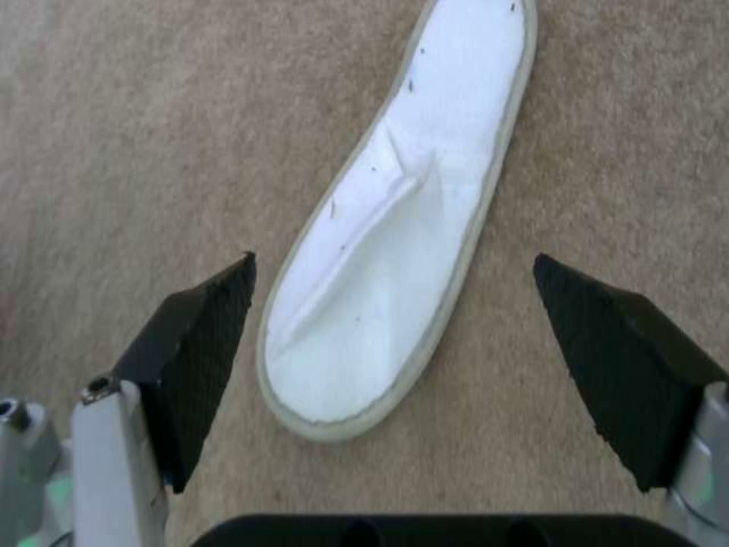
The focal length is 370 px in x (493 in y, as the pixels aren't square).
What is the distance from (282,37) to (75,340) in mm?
266

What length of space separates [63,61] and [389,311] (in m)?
0.453

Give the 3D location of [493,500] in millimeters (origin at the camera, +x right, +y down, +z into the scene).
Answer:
(71, 94, 202)

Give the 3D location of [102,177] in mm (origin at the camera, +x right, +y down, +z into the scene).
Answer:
(-253, -69, 354)

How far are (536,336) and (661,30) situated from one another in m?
0.173

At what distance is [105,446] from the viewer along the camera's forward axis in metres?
0.064

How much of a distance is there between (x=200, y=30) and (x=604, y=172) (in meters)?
0.366

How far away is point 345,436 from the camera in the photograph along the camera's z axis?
8.48 inches

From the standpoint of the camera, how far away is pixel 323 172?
282 mm

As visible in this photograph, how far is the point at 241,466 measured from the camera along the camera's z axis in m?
0.245

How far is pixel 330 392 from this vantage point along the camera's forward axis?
0.218 metres

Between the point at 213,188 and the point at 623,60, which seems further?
the point at 213,188

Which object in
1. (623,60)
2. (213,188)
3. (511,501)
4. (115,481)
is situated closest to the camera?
(115,481)

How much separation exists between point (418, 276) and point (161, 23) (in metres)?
0.355

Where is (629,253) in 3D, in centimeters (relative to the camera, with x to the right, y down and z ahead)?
(15.4, -0.8, 21.2)

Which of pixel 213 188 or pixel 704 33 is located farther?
pixel 213 188

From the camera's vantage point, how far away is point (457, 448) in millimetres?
213

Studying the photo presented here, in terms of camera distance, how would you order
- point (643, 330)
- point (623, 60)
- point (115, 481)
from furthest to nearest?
point (623, 60)
point (643, 330)
point (115, 481)

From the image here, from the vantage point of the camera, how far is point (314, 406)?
21.8 centimetres

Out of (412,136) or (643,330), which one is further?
(412,136)

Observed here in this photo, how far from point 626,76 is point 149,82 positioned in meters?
0.411

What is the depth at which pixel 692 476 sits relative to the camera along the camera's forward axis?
7.1 centimetres

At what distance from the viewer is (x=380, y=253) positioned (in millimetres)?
225
